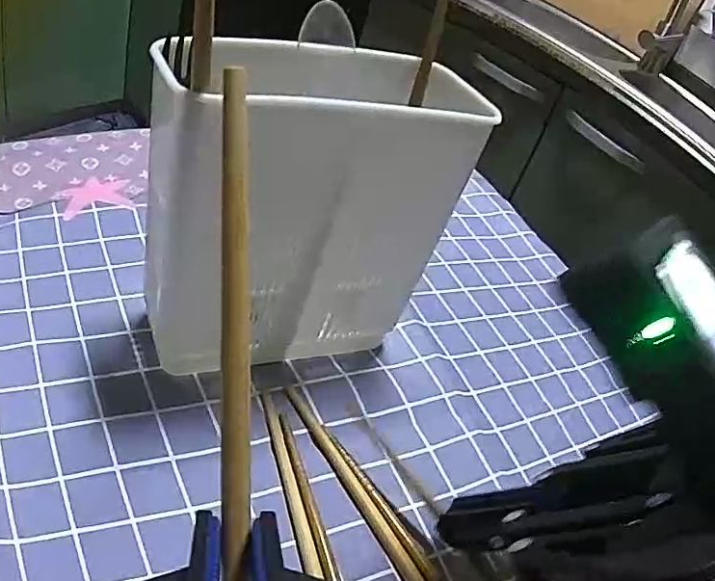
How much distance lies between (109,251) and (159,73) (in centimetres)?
17.5

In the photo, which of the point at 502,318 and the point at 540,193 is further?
the point at 540,193

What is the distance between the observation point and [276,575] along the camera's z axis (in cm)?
9.4

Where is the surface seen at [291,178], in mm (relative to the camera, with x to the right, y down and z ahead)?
(-25, -44, 229)

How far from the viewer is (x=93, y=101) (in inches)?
67.83

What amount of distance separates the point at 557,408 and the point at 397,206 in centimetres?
18.8

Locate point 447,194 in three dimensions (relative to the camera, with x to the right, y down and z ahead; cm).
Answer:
(4.3, -4.5, 27.4)

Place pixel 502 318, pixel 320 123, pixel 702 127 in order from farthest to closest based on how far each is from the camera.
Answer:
pixel 702 127
pixel 502 318
pixel 320 123

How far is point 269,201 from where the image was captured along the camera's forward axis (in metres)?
0.232

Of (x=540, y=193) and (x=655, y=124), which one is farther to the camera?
(x=540, y=193)

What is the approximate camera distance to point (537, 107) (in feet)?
2.856

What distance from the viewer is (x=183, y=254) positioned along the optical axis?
236 millimetres

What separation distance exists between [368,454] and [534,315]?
0.648ft

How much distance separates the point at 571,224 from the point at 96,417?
2.642 feet

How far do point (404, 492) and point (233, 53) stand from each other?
0.221 meters

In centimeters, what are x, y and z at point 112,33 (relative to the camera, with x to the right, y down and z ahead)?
(-69.8, -82.0, 159.3)

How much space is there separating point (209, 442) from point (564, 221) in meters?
0.772

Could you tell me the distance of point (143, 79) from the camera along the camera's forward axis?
5.491ft

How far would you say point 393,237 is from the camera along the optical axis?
28.1cm

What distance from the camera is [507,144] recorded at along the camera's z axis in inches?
36.81

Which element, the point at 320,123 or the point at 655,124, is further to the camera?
the point at 655,124

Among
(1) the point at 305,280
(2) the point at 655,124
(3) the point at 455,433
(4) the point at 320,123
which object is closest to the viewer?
(4) the point at 320,123

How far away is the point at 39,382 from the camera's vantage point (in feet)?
0.861
